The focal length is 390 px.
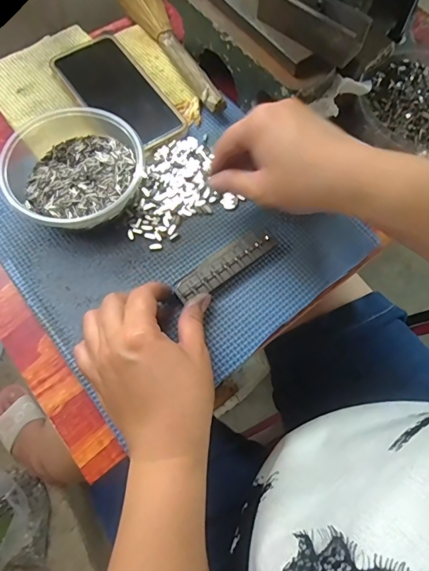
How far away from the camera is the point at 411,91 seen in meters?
0.379

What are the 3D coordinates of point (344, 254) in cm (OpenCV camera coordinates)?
(12.0, -2.9, 36.4)

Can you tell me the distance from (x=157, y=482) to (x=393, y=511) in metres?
0.131

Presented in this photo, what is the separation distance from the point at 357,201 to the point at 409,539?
0.184 metres

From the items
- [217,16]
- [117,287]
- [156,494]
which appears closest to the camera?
[156,494]

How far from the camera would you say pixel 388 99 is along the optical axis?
15.15 inches

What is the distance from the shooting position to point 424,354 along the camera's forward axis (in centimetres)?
47.6

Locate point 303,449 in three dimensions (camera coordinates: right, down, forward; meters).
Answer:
(0.078, 0.145, 0.348)

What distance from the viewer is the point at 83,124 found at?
0.349 meters

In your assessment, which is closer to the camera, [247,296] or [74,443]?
[74,443]

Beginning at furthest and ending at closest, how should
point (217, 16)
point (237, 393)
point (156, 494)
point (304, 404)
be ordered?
1. point (237, 393)
2. point (304, 404)
3. point (217, 16)
4. point (156, 494)

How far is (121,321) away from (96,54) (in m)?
0.314

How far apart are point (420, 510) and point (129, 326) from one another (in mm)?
186

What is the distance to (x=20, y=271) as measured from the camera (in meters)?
0.335

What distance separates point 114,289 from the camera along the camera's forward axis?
33.0 cm

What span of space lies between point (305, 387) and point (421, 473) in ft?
1.015

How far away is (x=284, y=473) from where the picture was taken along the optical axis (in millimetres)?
321

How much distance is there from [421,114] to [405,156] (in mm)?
152

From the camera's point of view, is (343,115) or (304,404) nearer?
(343,115)

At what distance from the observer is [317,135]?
25.4cm

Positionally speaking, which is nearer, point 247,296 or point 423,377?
point 247,296

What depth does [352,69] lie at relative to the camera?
0.356 m

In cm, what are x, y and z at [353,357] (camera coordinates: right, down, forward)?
(16.1, 8.4, 45.8)
